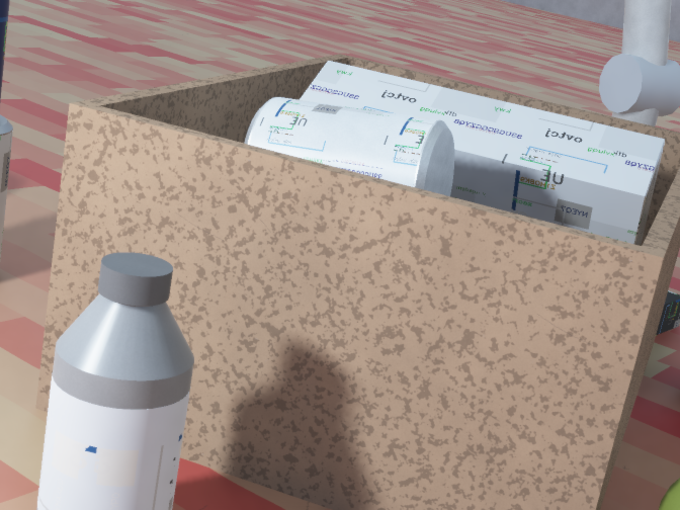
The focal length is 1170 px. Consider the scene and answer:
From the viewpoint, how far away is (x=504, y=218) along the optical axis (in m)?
0.529

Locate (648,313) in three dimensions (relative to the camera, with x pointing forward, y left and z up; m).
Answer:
(0.516, -0.136, -0.026)

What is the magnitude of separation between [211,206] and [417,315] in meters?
0.115

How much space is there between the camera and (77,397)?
19.14 inches

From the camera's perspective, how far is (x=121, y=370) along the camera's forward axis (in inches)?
18.94

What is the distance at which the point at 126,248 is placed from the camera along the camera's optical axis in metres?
0.600

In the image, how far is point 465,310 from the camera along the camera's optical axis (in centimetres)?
54.5

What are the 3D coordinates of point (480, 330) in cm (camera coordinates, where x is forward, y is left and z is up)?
(54.4, -6.5, -3.5)

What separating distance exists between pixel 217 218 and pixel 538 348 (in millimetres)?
169

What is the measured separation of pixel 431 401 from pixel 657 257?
0.128 meters

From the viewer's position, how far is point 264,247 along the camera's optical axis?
1.880 ft

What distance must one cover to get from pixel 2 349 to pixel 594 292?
1.209ft

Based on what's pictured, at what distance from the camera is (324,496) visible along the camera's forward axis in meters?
0.593

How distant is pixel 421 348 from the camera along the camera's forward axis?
557mm

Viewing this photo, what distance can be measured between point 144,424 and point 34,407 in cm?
17.6

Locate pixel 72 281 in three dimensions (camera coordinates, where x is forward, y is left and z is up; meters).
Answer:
(0.616, 0.140, -0.014)

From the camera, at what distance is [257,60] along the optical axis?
6.540 feet
